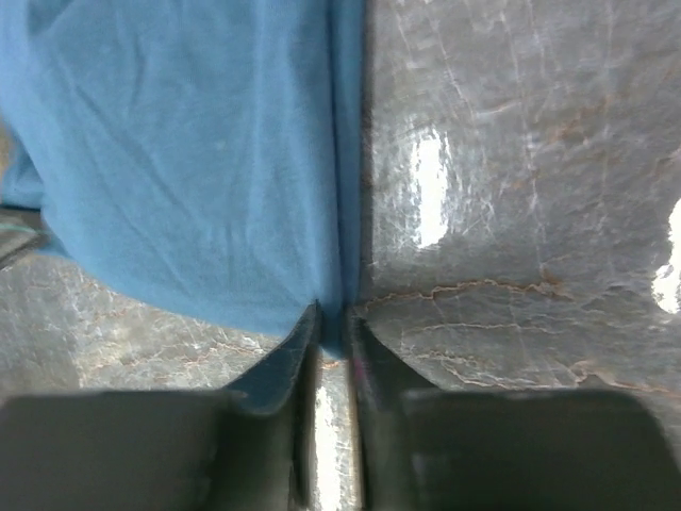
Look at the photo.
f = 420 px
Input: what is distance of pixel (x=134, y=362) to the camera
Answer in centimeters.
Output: 25.8 cm
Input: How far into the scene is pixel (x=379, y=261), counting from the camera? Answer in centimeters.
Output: 14.1 cm
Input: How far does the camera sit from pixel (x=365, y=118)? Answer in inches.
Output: 5.1 in
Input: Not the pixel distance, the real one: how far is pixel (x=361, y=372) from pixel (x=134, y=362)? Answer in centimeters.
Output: 21.9 cm
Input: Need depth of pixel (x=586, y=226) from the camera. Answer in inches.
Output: 4.1 in
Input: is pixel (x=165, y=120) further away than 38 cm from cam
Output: No
